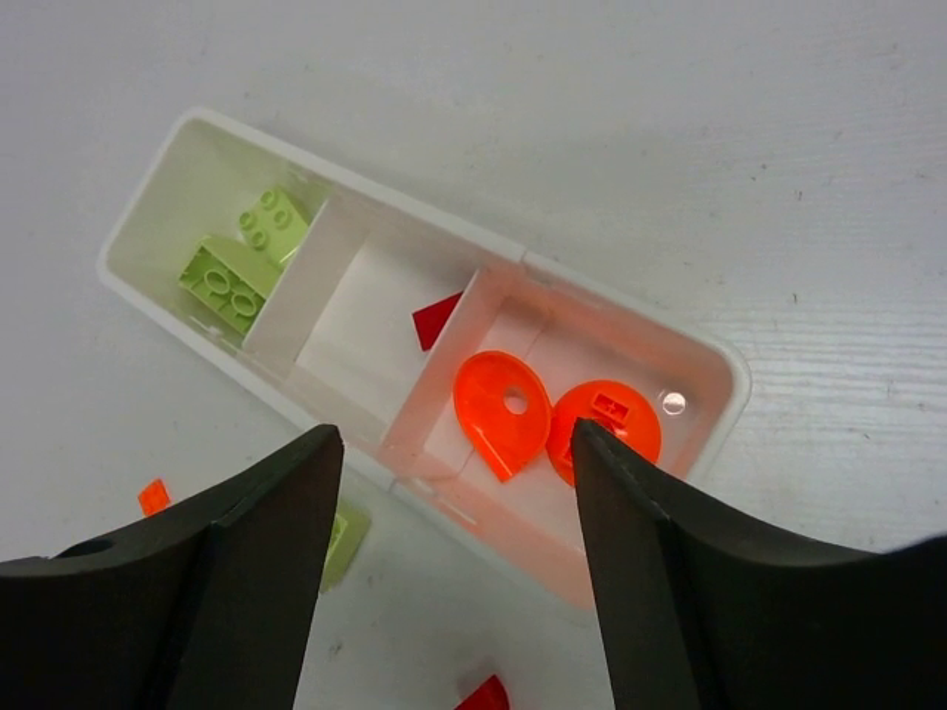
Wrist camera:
Is the green block at (231, 280) less or more of a hazard to an arm working on the left side of the view than to one on the right?

more

If only the gripper can be moved, which way, left or right, should it go in the camera image to line up with the green block at (231, 280)?

left

